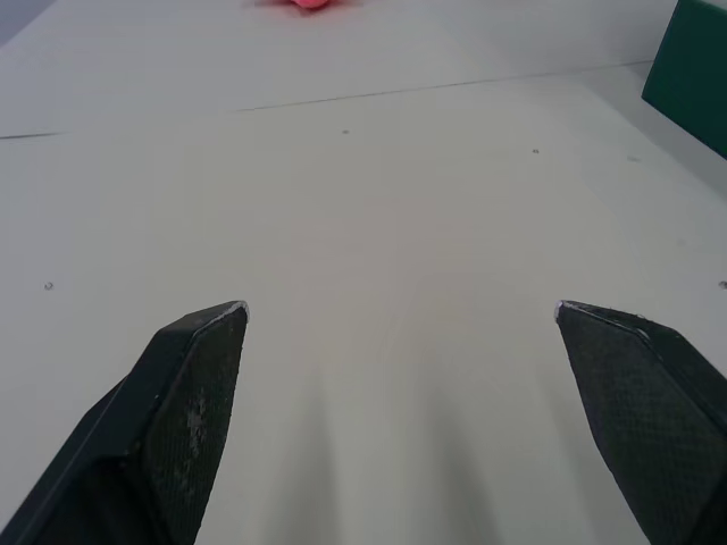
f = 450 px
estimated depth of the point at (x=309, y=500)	4.9 inches
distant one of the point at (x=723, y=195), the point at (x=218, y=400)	the point at (x=723, y=195)
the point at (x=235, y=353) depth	3.7 inches
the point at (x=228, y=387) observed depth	3.5 inches
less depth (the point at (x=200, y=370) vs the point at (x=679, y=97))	the point at (x=200, y=370)
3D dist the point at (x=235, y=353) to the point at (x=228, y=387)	0.3 inches
